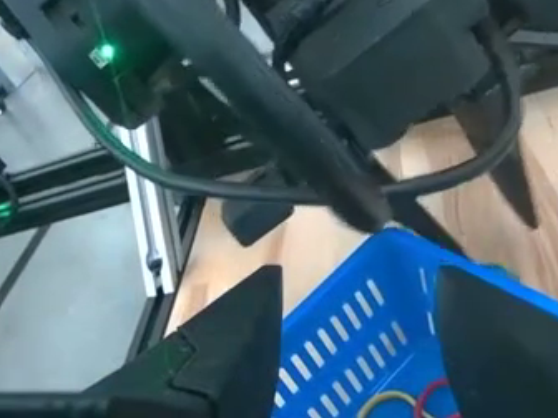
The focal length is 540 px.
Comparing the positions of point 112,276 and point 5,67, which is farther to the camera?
point 5,67

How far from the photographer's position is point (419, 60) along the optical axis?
0.520 ft

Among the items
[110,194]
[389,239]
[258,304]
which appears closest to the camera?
[258,304]

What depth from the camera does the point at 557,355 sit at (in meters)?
0.067

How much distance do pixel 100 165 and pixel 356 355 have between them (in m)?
0.322

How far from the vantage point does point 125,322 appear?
63.51 inches

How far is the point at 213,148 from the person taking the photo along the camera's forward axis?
1.308ft

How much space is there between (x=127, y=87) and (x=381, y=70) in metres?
0.074

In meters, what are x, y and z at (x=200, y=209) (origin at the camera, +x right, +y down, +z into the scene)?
(-0.055, 0.000, 0.387)

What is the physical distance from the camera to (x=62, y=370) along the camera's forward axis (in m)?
1.571

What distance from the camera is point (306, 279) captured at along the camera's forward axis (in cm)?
29.5

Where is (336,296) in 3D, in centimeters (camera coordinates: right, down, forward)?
(2.2, 3.3, 20.8)

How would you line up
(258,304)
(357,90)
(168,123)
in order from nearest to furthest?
1. (258,304)
2. (357,90)
3. (168,123)

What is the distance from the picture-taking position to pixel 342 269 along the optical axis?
209 millimetres

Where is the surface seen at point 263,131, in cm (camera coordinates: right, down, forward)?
(-0.3, -1.5, 10.6)

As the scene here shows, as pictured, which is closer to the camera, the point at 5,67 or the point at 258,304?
the point at 258,304

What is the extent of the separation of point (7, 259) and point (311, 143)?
235.0cm

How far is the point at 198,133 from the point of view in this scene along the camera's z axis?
0.389 meters

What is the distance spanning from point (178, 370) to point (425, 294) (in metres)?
0.167

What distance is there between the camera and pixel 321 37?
182mm

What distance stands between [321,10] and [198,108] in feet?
0.672

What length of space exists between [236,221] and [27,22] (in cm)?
11.1

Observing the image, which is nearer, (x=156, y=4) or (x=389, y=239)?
(x=156, y=4)
